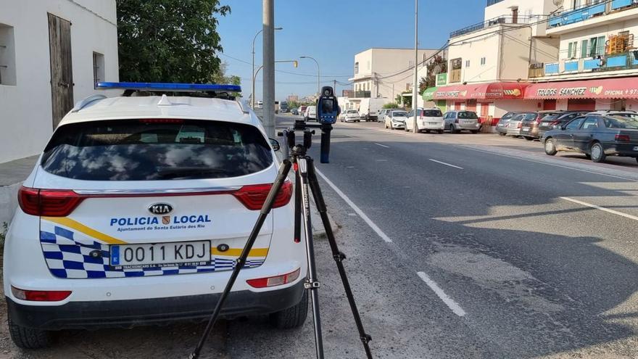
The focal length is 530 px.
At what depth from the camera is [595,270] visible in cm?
558

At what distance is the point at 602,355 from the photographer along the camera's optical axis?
3.73 meters

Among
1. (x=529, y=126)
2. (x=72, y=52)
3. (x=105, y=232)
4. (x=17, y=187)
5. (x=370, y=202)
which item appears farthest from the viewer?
(x=529, y=126)

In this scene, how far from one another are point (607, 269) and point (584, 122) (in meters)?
14.0

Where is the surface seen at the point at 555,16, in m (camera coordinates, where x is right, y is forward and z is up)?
(15.90, 35.75, 10.96)

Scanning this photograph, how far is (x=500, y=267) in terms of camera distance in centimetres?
566

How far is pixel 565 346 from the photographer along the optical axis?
152 inches

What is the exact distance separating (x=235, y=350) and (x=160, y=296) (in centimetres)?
85

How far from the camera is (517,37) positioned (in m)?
39.0

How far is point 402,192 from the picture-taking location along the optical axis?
33.8 feet

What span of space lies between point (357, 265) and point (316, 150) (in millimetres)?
13969

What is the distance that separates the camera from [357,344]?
3.87 meters

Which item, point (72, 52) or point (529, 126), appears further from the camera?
point (529, 126)

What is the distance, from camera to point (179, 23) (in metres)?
19.7

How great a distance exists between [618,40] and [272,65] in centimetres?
2672

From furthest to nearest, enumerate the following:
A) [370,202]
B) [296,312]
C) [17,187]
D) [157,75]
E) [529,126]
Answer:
1. [529,126]
2. [157,75]
3. [370,202]
4. [17,187]
5. [296,312]

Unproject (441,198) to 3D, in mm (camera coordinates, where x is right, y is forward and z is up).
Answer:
(2239, 9695, -343)

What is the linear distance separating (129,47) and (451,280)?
1676 cm

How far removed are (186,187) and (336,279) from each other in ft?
8.09

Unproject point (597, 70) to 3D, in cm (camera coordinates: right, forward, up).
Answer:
(1589, 3033, 620)

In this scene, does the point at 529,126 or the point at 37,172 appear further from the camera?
the point at 529,126

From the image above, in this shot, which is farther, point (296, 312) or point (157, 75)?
point (157, 75)

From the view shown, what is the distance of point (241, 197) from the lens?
329 centimetres
